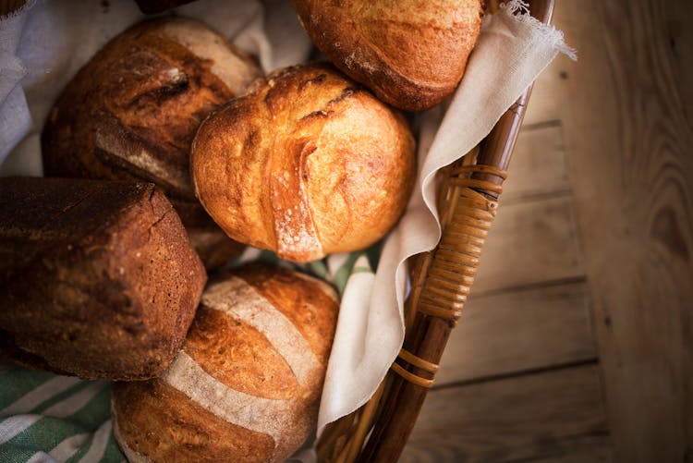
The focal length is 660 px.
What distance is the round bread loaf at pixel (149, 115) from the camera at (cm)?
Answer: approx. 57.3 centimeters
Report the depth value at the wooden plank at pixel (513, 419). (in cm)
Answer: approx. 73.3 centimeters
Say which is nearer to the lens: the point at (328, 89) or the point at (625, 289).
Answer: the point at (328, 89)
